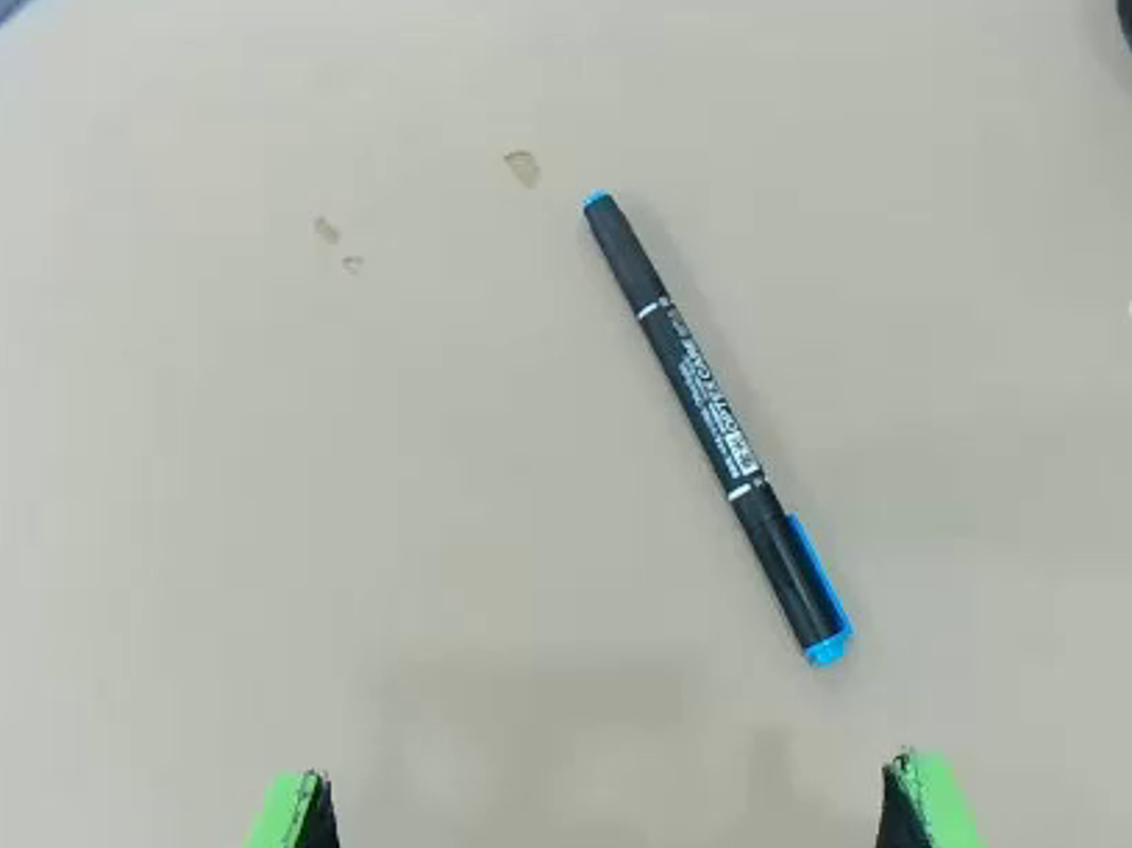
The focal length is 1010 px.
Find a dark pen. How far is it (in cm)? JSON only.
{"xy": [713, 424], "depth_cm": 24.2}
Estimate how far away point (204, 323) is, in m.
0.274
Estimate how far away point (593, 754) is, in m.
0.246
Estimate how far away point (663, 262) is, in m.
0.257
